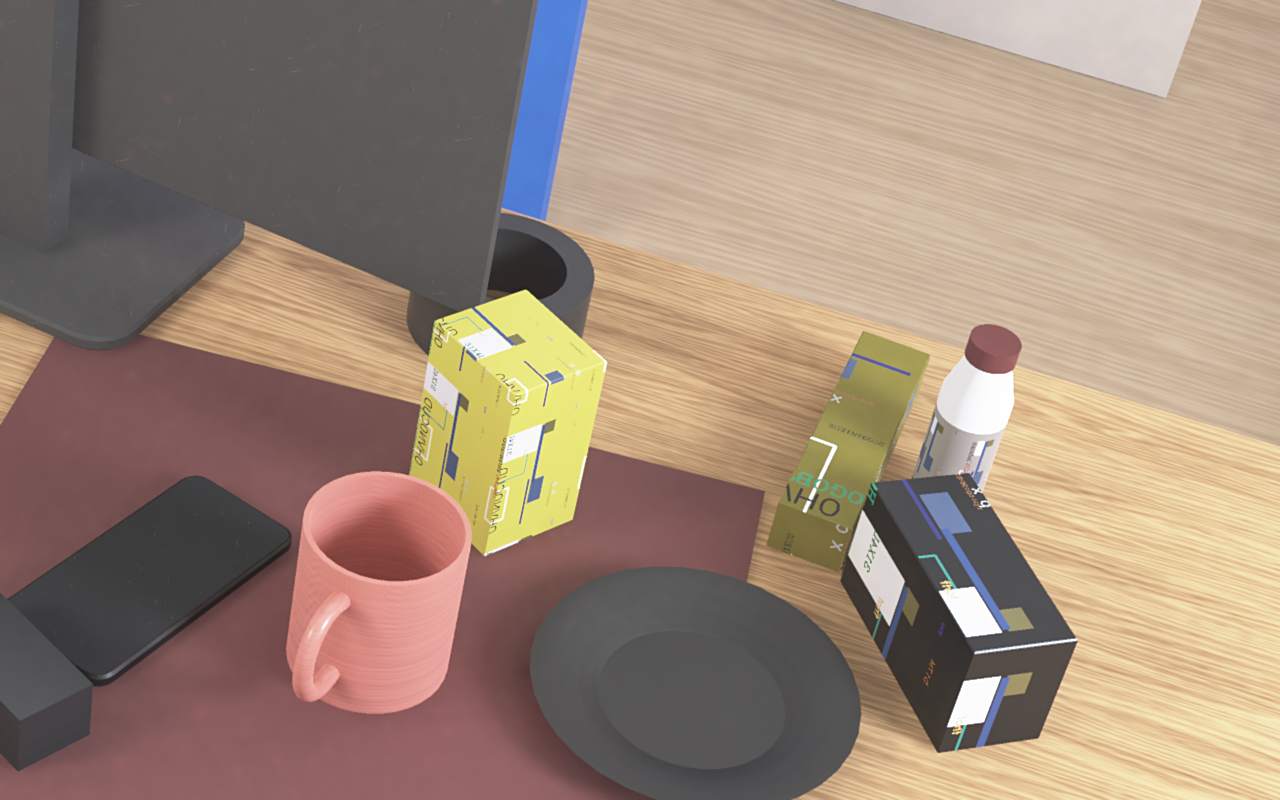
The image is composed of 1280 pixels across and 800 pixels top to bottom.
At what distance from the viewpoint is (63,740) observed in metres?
1.219

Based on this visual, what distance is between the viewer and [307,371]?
148.7cm

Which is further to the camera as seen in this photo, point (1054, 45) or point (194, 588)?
point (1054, 45)

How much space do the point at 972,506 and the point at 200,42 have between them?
0.505 m

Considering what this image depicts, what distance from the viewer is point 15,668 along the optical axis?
121.0 cm

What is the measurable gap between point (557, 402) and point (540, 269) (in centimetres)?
23.6

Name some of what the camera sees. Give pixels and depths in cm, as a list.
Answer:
- box (848, 451): 146.5 cm
- plate (695, 686): 133.0 cm

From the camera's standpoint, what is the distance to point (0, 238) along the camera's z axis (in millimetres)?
1513

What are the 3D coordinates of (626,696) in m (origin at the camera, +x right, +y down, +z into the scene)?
(-0.007, 0.156, 1.315)

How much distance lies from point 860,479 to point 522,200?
59.36 inches

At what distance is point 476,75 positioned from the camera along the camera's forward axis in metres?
1.343

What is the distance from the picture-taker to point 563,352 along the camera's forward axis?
1350 millimetres

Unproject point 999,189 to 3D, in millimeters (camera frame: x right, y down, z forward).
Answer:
(475, -278, 3300)

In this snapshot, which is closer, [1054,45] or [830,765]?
[830,765]

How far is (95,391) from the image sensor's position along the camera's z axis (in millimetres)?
1435

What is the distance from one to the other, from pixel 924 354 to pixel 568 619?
0.338 metres

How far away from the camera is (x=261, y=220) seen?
1.460 m

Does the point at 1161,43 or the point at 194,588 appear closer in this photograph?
the point at 194,588
